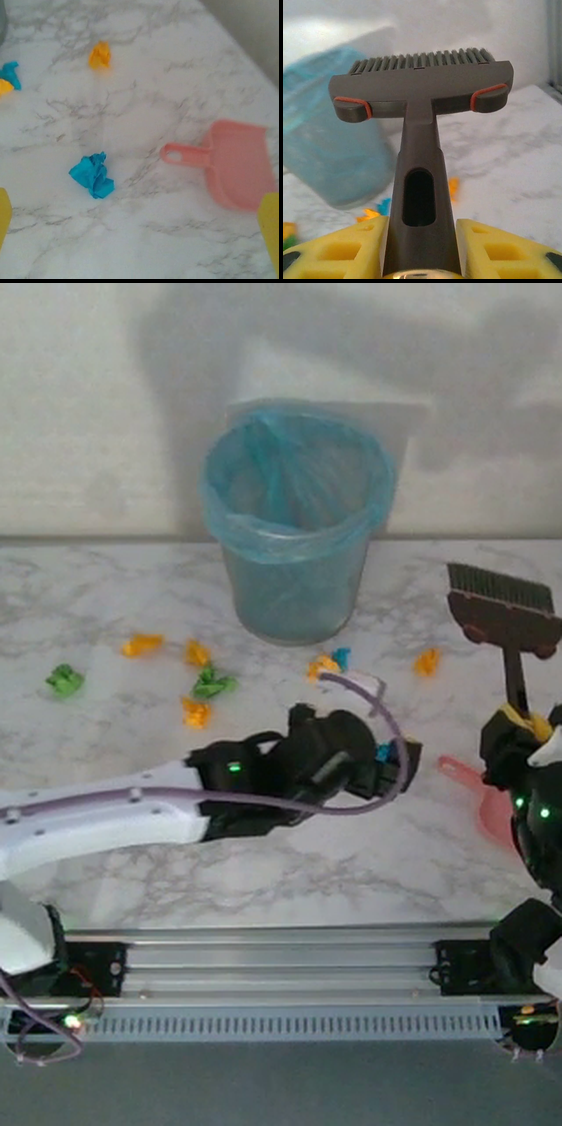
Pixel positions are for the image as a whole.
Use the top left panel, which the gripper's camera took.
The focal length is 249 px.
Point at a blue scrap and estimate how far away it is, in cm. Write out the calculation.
Pixel: (93, 175)
Edge pixels: (81, 158), (113, 190)
Span in pixels = √((113 − 81)² + (190 − 158)²) = 45 px
Real span ≈ 5.6 cm
Distance = focal length × real span / span in pixels = 249 × 5.6 / 45 = 31.0 cm
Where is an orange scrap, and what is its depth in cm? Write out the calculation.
Pixel: (99, 55)
Edge pixels: (99, 41), (99, 69)
Span in pixels = 69 − 41 = 28 px
Real span ≈ 4.6 cm
Distance = focal length × real span / span in pixels = 249 × 4.6 / 28 = 40.9 cm
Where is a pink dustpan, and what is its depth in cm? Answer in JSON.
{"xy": [241, 165], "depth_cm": 38.2}
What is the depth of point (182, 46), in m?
0.484
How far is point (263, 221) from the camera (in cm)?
9.4
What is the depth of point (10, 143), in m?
0.320
